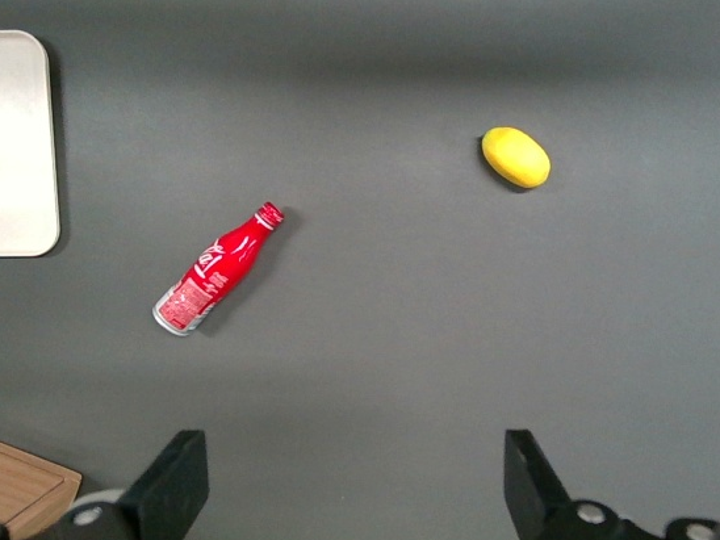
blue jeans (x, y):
Blue jeans not visible.
the small red bottle depth value:
55.4 cm.
the surface at (92, 419) depth from viewpoint:
62.9 cm.
